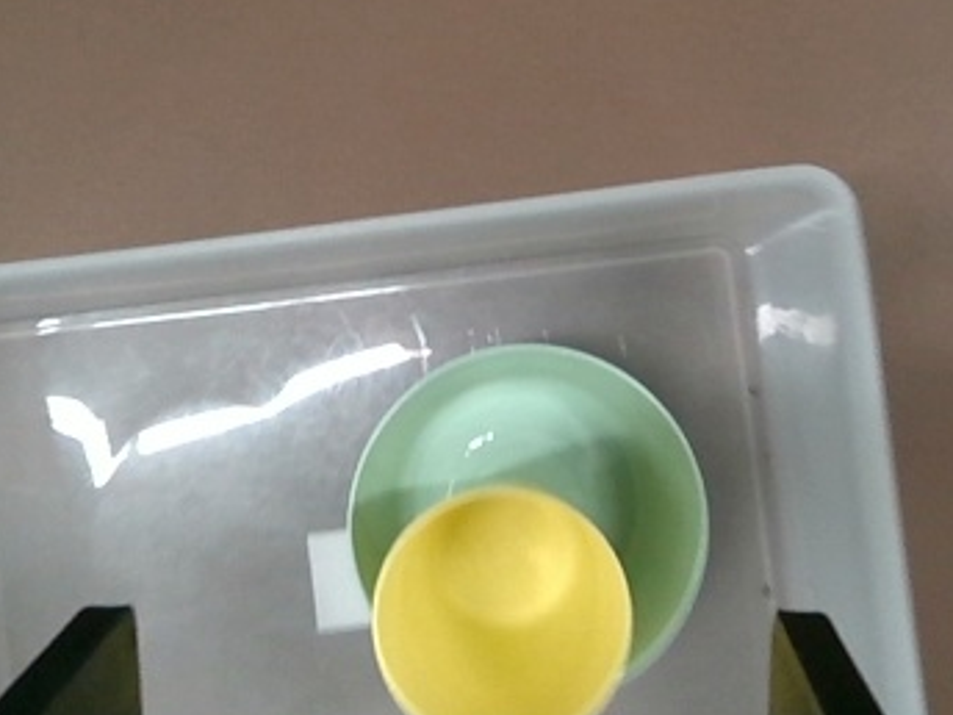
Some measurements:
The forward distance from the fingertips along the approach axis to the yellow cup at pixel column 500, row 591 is 7.4 in.
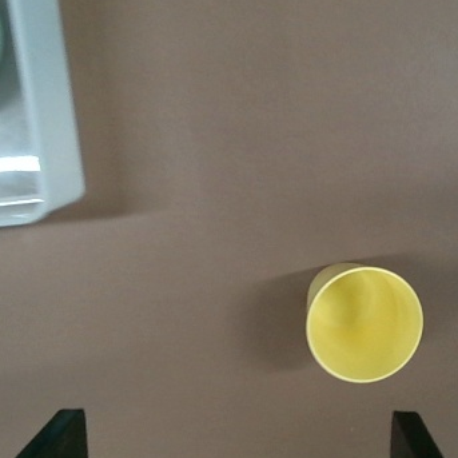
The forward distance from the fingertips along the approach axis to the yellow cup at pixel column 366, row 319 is 9.3 in.
